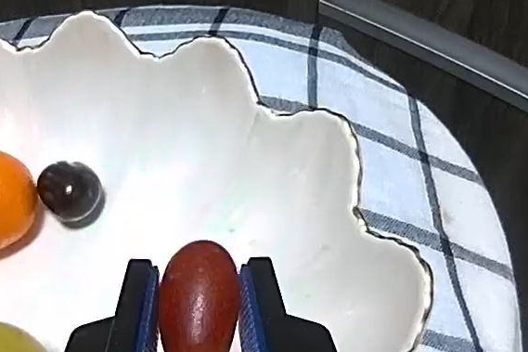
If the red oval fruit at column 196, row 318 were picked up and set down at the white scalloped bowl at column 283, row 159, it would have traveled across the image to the right.
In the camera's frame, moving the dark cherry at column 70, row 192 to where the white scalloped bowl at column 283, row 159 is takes 86 mm right, 16 mm up and 28 mm back.
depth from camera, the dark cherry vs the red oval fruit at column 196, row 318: farther
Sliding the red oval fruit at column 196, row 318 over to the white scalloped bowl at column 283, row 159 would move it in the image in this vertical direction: up.
